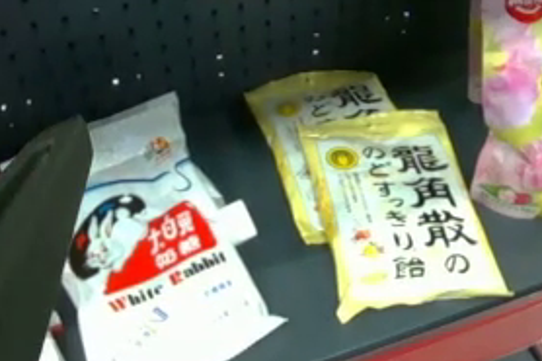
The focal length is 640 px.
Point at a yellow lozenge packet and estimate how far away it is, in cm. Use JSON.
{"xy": [414, 256], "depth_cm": 47.7}
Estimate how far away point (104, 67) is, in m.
0.54
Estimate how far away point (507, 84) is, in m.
0.45
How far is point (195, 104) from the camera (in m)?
0.61
